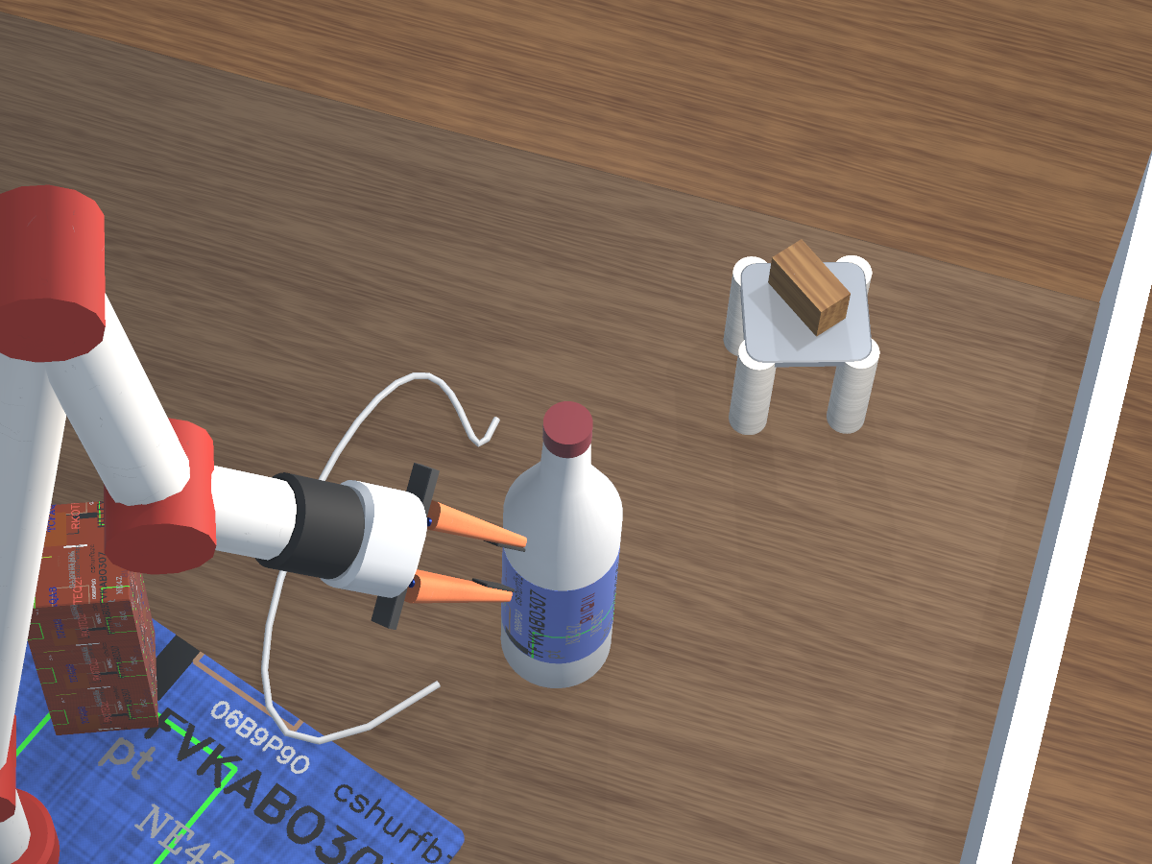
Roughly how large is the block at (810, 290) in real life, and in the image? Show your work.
Actual size ≈ 6.3 cm
Edges: (779, 254), (839, 322)
Size in the image = sqrt((839 - 779)^2 + (322 - 254)^2) = 91 px
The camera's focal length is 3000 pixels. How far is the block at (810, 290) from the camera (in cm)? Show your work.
Depth = focal length * actual size / size in the image = 3000 * 6.3 / 91 = 207.7 cm
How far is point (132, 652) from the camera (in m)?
1.92
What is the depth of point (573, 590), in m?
1.92
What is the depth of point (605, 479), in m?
1.89
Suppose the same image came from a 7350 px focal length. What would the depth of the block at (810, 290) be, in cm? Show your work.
Depth = focal length * actual size / size in the image = 7350 * 6.3 / 91 = 508.8 cm
